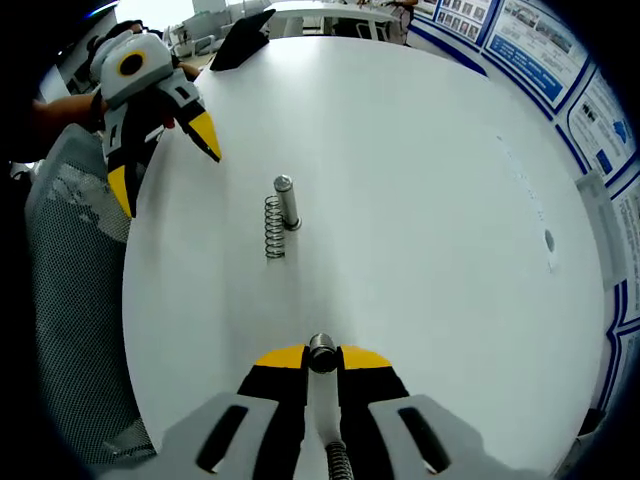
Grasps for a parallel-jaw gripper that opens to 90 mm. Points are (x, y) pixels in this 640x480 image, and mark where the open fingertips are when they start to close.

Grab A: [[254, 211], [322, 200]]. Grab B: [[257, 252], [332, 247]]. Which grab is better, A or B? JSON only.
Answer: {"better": "A", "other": "misses"}

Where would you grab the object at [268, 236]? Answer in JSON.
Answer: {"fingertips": [[269, 184], [292, 239]]}

